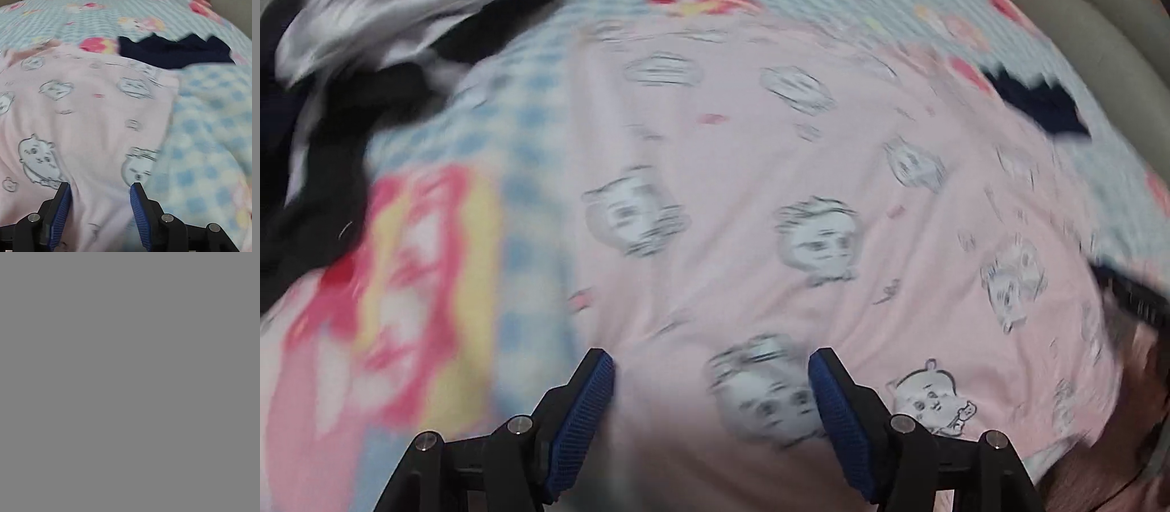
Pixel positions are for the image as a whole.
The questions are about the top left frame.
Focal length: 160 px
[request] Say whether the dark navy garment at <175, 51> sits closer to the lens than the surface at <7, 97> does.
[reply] no
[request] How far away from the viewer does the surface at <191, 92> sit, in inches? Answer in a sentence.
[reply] The distance from the camera to the surface at <191, 92> is 7.8 inches.
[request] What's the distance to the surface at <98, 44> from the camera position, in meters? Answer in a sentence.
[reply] From the viewpoint of this photo, the surface at <98, 44> is 0.284 meters away.
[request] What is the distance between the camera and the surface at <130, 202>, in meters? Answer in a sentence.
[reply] Relative to the camera, the surface at <130, 202> sits at a depth of 0.107 meters.
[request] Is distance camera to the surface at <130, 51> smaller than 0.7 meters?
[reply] yes
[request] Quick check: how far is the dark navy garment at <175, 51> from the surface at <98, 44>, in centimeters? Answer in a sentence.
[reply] The Euclidean distance from the dark navy garment at <175, 51> to the surface at <98, 44> measures 14.6 centimeters.
